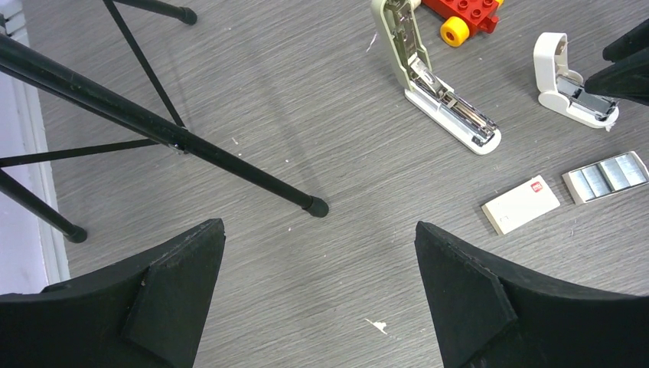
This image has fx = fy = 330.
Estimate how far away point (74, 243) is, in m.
0.39
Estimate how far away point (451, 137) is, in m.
0.33
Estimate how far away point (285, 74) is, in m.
0.38
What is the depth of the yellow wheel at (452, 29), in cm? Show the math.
Physical size ≈ 2.6 cm
Endpoints: (445, 22), (464, 41)
Size in pixels = √((464 - 445)² + (41 - 22)²) = 27 px
Depth = focal length × physical size / size in pixels = 330 × 2.6 / 27 = 31.8 cm
